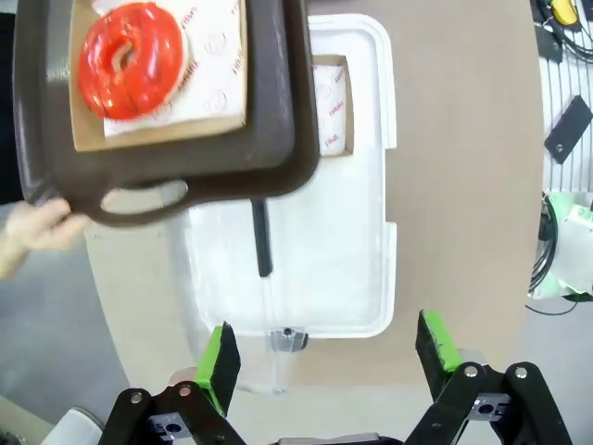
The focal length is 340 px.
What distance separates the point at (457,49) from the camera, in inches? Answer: 15.1 in
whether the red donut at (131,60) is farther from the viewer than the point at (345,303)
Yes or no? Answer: no
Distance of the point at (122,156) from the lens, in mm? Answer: 236 mm
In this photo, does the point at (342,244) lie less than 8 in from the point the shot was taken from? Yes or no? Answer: no
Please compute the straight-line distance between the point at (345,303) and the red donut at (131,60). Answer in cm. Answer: 42.2 cm
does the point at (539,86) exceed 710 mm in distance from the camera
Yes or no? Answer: no
